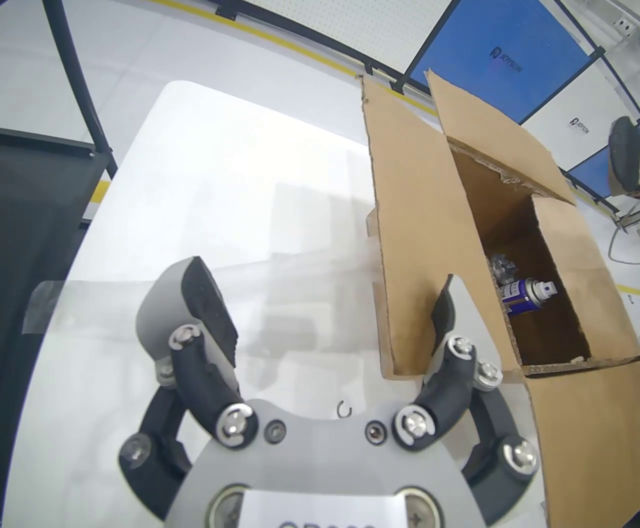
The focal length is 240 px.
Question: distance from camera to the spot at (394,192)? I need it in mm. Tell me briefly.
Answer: It's roughly 159 mm from the lens.

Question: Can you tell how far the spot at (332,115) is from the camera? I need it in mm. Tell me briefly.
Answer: That's 1603 mm.

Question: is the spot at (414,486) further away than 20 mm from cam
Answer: yes

